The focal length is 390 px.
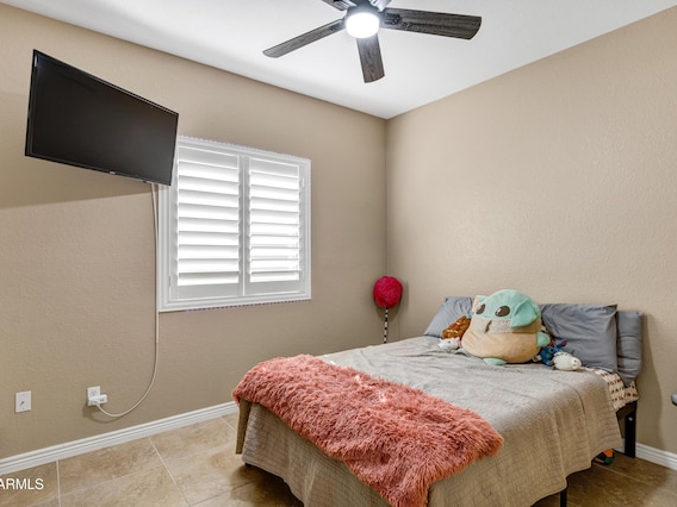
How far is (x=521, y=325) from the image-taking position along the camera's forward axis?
250 cm

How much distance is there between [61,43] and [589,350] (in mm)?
3803

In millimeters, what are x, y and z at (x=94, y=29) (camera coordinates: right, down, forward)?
(-1587, -1464, 2559)

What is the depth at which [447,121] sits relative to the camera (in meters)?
3.61

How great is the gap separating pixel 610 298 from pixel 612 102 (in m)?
1.29

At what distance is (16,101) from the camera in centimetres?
235

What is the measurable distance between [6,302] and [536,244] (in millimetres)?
3534

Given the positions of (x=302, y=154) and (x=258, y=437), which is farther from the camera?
(x=302, y=154)

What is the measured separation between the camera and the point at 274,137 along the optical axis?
340cm

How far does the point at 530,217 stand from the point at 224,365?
2669 mm

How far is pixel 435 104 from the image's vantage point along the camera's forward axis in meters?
3.72

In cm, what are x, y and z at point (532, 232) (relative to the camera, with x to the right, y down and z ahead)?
(149, -16, 300)

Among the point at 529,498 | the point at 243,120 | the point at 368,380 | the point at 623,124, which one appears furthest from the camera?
the point at 243,120

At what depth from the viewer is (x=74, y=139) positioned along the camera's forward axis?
7.09 feet

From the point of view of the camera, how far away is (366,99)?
3.70m

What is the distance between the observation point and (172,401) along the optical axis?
2.88m

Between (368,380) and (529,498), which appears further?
(368,380)

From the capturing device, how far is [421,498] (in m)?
1.27

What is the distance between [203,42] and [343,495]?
2854mm

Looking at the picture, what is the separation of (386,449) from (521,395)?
852 millimetres

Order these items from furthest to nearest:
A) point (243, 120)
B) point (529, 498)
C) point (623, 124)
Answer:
point (243, 120)
point (623, 124)
point (529, 498)

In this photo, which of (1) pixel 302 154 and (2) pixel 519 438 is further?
(1) pixel 302 154

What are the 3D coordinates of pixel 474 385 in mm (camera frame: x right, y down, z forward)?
(725, 700, 2074)
